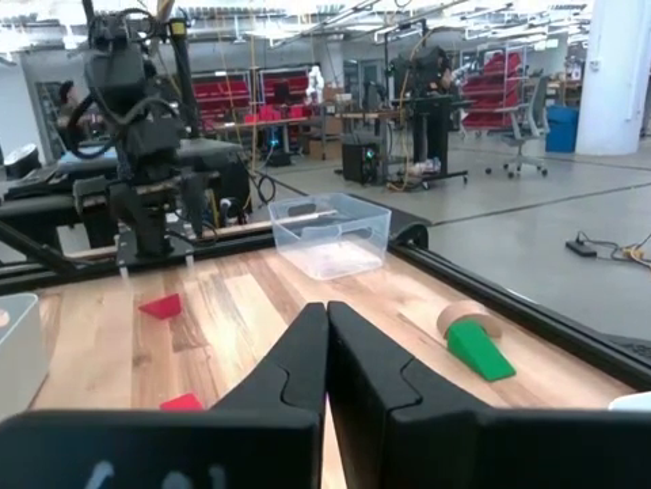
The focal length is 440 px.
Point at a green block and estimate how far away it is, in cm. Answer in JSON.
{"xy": [472, 347], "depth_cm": 41.2}
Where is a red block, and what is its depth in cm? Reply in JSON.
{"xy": [164, 307], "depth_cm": 58.5}
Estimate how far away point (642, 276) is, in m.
2.472
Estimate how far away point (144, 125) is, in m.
0.495
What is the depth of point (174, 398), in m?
0.403
